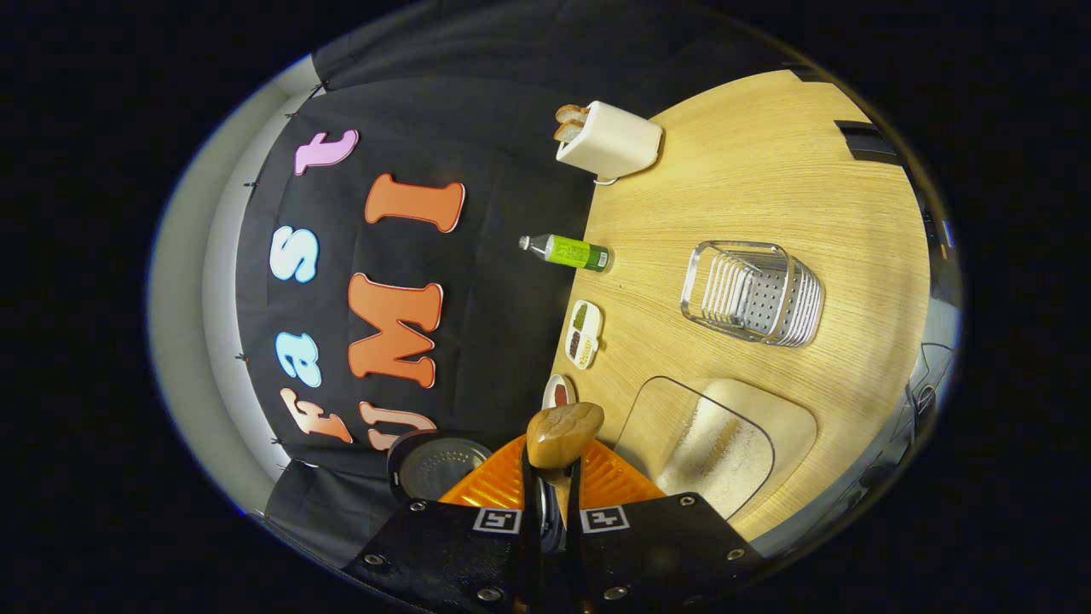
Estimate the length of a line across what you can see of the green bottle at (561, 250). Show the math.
True size ≈ 19.0 cm
Opposite edges: (519, 241), (608, 260)
Size in the image = √((608 - 519)² + (260 - 241)²) = 91 px
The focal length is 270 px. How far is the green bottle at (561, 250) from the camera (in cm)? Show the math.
Distance from the camera = focal length · true size / size in the image = 270 · 19.0 / 91 = 56.4 cm
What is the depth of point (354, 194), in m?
0.577
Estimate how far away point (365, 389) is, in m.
0.759
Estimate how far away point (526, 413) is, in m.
0.945
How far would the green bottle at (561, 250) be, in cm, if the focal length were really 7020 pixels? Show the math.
Distance from the camera = focal length · true size / size in the image = 7020 · 19.0 / 91 = 1465.7 cm
